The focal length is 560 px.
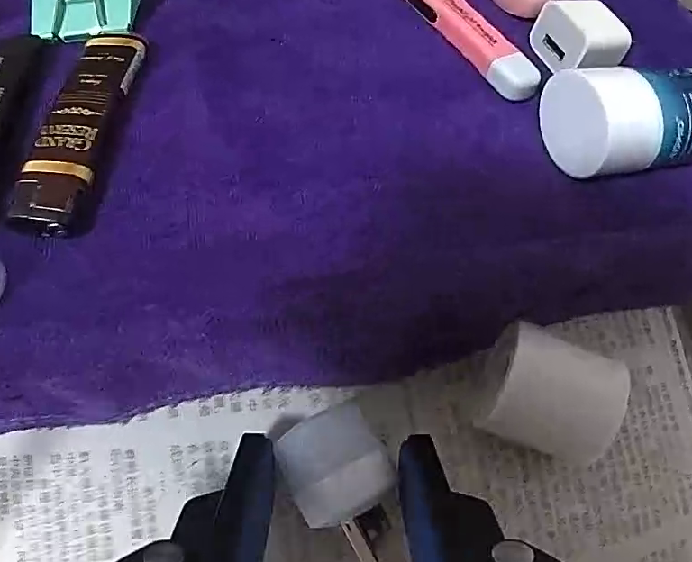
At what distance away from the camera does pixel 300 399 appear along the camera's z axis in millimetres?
136

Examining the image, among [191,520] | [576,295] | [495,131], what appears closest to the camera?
[191,520]

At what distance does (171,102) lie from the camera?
0.548 ft

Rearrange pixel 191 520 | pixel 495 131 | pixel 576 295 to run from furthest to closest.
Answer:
pixel 495 131, pixel 576 295, pixel 191 520

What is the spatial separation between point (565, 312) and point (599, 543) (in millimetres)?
65

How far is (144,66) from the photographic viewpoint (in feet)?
0.568

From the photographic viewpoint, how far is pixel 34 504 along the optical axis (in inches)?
4.51

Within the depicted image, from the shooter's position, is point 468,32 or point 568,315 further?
point 468,32

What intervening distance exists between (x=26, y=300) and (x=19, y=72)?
84 mm

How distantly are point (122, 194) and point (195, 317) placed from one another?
0.066 meters

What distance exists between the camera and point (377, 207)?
0.520 ft

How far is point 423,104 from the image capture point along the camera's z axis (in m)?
0.179

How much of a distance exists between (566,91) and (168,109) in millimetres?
127

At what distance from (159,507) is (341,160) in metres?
0.110

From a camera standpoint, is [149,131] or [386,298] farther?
[149,131]

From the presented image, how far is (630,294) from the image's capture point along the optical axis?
140 millimetres

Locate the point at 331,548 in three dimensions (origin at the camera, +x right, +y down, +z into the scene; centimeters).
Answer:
(-0.3, 6.4, 12.1)

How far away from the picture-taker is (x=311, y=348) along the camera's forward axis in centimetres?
12.0

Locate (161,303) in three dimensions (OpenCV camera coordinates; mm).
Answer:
(-48, 5, 138)

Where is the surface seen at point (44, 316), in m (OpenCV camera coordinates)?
(-0.080, 0.009, 0.131)

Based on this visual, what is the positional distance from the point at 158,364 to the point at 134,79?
109 mm

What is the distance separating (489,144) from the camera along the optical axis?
175 millimetres

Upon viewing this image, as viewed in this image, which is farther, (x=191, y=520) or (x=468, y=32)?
(x=468, y=32)
